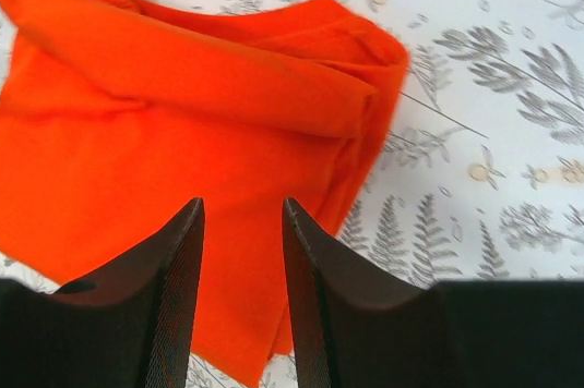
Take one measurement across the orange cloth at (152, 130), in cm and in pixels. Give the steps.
Real size ≈ 22.4 cm
Endpoints: (9, 66), (344, 216)
Apparent size = sqrt((344 - 9)^2 + (216 - 66)^2) = 367 px
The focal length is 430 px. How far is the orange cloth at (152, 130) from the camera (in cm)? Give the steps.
Depth = focal length * real size / apparent size = 430 * 22.4 / 367 = 26.2 cm
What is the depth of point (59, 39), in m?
0.24
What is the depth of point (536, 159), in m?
0.21
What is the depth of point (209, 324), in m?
0.24
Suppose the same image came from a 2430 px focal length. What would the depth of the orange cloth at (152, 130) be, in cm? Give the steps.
Depth = focal length * real size / apparent size = 2430 * 22.4 / 367 = 148.3 cm
